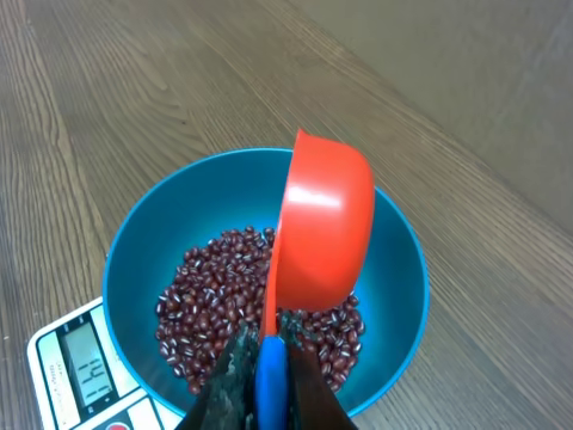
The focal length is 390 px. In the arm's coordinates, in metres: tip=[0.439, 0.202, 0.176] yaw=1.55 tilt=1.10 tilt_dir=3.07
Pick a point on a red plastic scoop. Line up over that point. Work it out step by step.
Red plastic scoop: pixel (325, 221)
Going straight down, the gripper lands: below the image
Error right in the image ≈ 0.012 m
Error up in the image ≈ 0.036 m
Image right, in the arm's axes = (cos(yaw), sin(yaw)) = (cos(1.55), sin(1.55)) = (0.021, 1.000)
Image up, in the arm's axes = (-sin(yaw), cos(yaw)) = (-1.000, 0.021)
Move = error right × image right + error up × image up = 0.012 × (0.021, 1.000) + 0.036 × (-1.000, 0.021) = (-0.036, 0.013) m
Target = tip + move = (0.439, 0.202) + (-0.036, 0.013) = (0.403, 0.215) m
Distance to move = √((-0.036)² + 0.013²) = 0.038 m
Lined up to begin with (within 0.02 m)? 0.038 ≥ 0.02, so no
